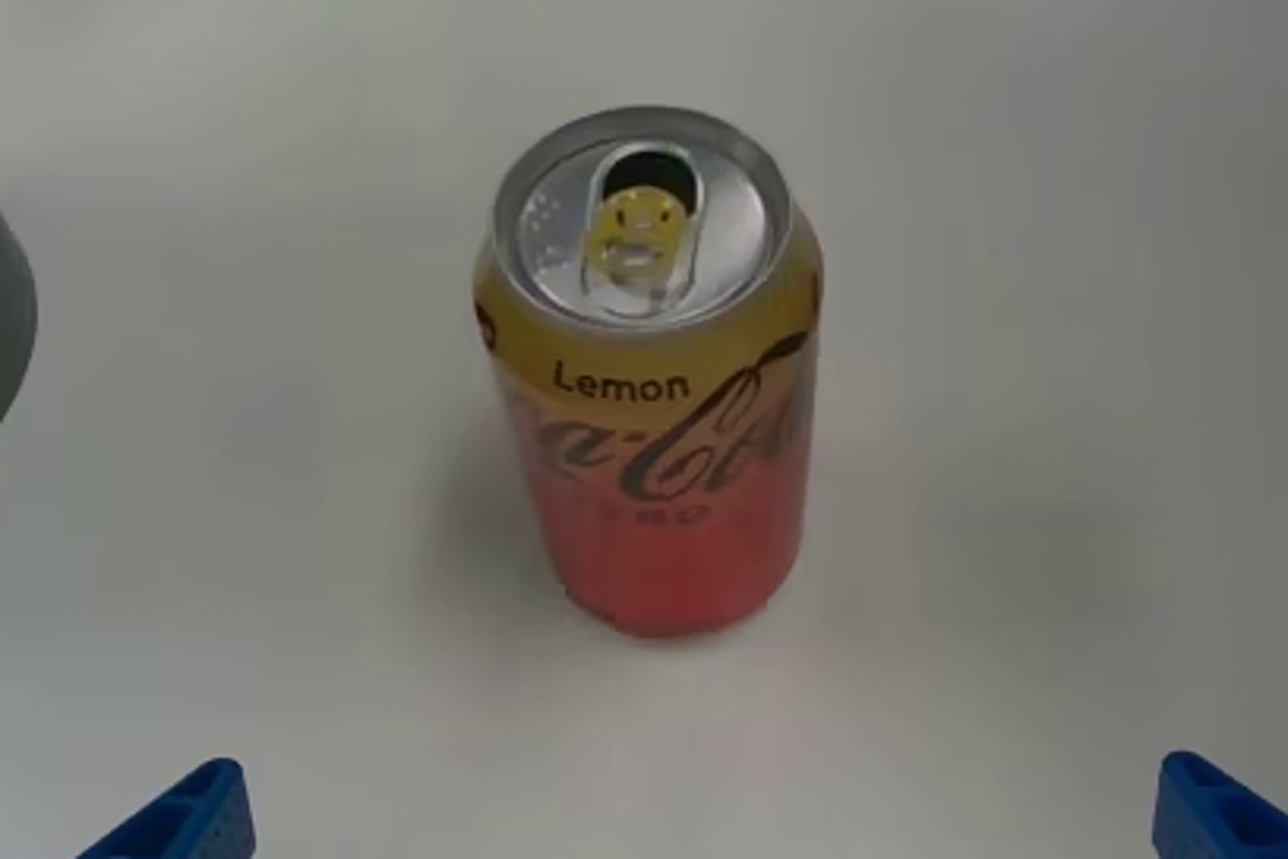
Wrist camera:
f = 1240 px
(1) How wide is the can, for grasping purposes? Reply in plain English.
Solution: For the can, the width is 6.0 cm.
(2) Camera-to-can range? Reply in plain English.
Solution: The can sits 21.1 cm from the camera.
